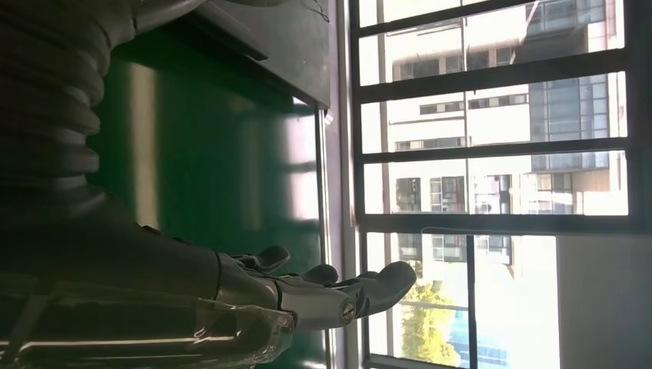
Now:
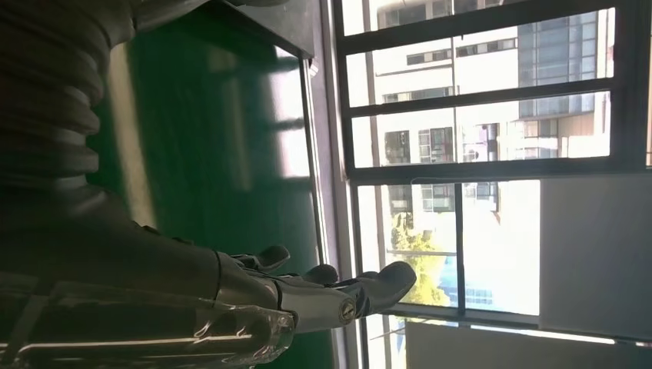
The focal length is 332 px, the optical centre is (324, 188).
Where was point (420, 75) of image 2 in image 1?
[432, 125]
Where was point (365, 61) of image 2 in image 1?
[379, 110]
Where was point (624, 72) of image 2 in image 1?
[638, 131]
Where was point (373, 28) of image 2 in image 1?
[388, 79]
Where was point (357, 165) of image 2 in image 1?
[367, 211]
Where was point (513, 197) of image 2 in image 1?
[528, 251]
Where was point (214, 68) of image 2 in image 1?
[235, 113]
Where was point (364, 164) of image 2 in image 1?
[375, 210]
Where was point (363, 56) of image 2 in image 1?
[377, 105]
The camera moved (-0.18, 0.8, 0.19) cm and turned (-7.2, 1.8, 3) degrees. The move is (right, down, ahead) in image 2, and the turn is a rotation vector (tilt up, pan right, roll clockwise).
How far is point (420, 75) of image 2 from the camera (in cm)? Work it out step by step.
Same point in image 1: (432, 125)
Lens distortion: small
Corrected for the turn = (432, 125) rotated by (7.2, -1.8, -3) degrees = (419, 76)
Shift in x = 419 - 420 = -1 px, too small to triangulate
Depth: about 248.9 cm
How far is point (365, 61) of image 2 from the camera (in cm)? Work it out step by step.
Same point in image 1: (379, 110)
Lens distortion: small
Corrected for the turn = (379, 110) rotated by (7.2, -1.8, -3) degrees = (365, 62)
Shift in y = 62 - 61 = 1 px, too small to triangulate
Depth: about 262.6 cm
